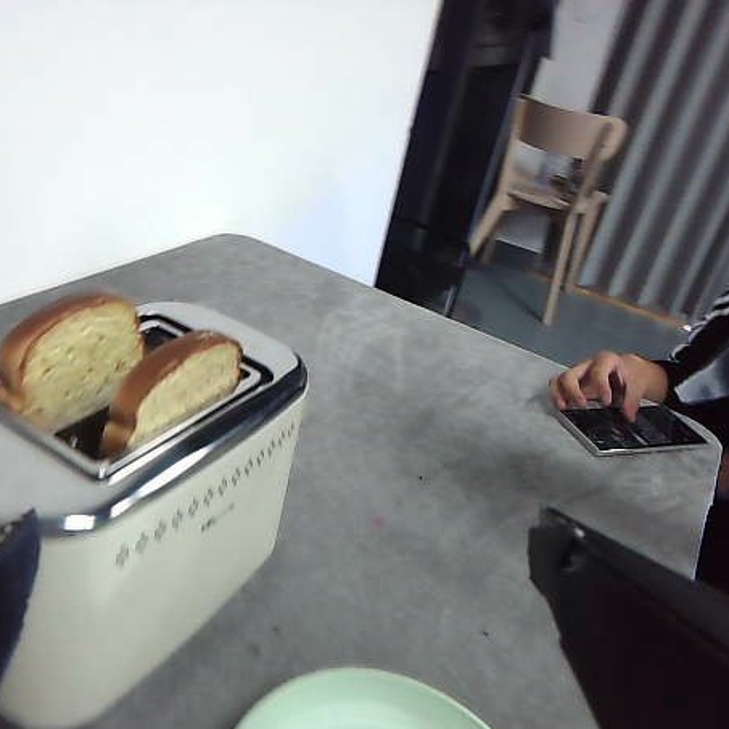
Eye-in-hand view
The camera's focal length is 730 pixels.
Question: Turn this photo upside down. Is the toaster then to the left or right of the gripper?
Answer: Right

Question: If an object at the centre and the toaster were listed from left to right, would the toaster be listed before or after the centre object?
Answer: Before

